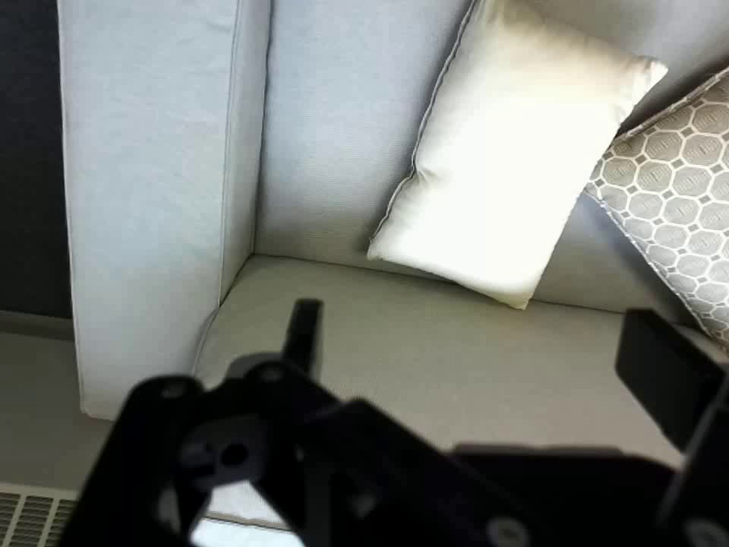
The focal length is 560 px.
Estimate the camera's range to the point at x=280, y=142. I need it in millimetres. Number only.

879

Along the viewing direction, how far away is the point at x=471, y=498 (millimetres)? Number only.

74

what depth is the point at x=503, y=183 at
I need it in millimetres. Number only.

784

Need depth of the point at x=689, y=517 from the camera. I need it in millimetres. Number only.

72

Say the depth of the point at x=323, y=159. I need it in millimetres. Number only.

889

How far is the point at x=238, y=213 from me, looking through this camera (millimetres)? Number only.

873

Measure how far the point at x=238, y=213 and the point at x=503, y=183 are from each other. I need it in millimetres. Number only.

403

